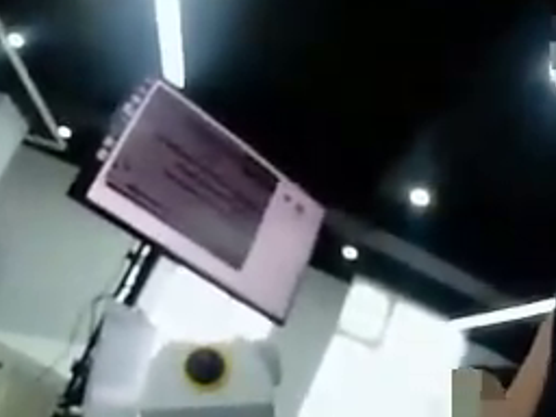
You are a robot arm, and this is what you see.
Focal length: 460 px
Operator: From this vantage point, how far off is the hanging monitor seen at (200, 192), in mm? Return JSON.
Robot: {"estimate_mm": 1008}
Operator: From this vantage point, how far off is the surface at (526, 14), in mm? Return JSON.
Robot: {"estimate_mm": 1954}
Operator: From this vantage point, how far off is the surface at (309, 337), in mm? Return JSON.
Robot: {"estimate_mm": 4788}
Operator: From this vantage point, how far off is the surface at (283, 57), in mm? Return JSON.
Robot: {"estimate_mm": 2819}
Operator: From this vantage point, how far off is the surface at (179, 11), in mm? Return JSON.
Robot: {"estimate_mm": 2143}
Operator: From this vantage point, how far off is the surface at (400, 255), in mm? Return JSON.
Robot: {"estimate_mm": 4309}
